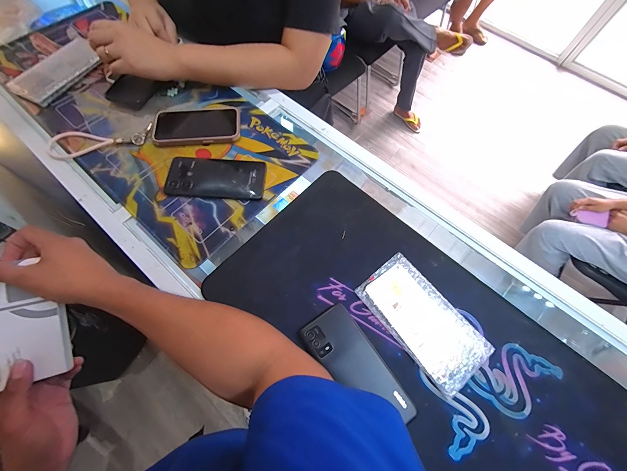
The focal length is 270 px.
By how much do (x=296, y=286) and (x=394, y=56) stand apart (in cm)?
208.0

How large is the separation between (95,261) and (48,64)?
1.540ft

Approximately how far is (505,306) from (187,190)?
0.516 metres

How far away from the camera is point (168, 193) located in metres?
0.445

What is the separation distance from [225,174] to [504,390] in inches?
19.81

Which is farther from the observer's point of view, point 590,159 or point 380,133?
point 380,133

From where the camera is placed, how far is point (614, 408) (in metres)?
0.347

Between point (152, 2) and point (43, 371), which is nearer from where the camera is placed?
point (43, 371)

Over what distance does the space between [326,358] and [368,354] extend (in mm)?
57

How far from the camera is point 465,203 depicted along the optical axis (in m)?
1.737

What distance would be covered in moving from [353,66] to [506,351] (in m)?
1.642

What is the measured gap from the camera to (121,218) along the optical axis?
1.425 ft

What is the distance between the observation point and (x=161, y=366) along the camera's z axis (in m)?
1.311

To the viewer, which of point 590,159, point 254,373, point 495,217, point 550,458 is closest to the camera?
point 254,373

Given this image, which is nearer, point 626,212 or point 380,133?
point 626,212

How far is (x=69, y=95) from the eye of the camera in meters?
0.527

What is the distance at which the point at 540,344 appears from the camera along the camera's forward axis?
1.232 ft

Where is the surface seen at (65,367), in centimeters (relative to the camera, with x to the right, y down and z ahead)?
(-31.1, 16.5, 34.4)

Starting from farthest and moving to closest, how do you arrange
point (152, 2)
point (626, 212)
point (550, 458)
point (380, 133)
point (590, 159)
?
point (380, 133) > point (590, 159) > point (626, 212) > point (152, 2) > point (550, 458)

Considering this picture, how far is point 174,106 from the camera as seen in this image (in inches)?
20.80

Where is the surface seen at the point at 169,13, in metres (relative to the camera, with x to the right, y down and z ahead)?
(-0.289, -0.447, 0.553)

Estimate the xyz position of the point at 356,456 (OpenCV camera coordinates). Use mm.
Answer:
(26, 135, 168)

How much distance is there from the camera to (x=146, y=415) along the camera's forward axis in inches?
48.61
